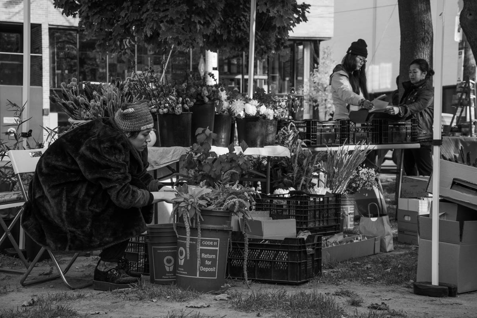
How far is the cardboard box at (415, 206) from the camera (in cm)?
1222.0
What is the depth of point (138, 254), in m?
9.343
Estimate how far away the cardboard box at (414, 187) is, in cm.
1371.8
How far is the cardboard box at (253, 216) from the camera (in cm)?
958.3
